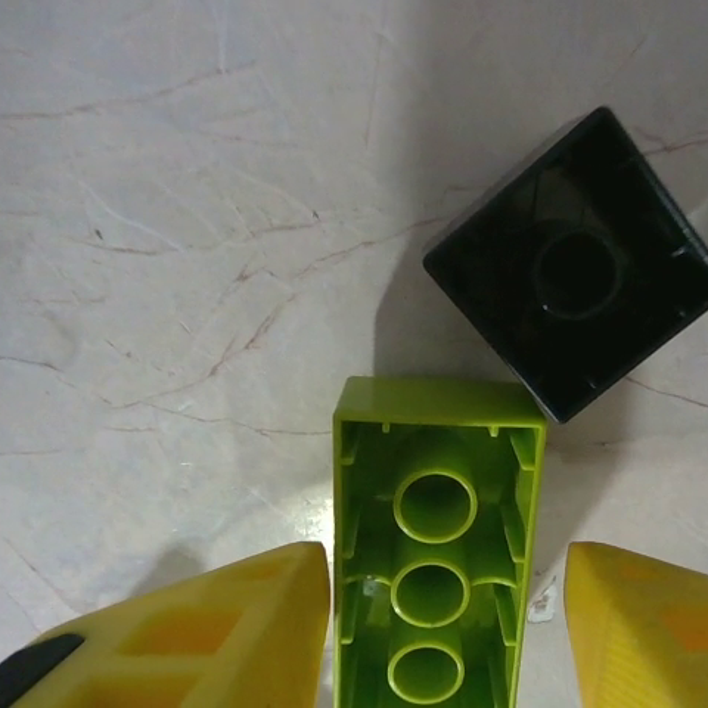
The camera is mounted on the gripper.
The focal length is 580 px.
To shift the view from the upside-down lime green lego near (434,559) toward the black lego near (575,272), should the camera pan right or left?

Right.

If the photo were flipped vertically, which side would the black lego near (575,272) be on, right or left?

Right.

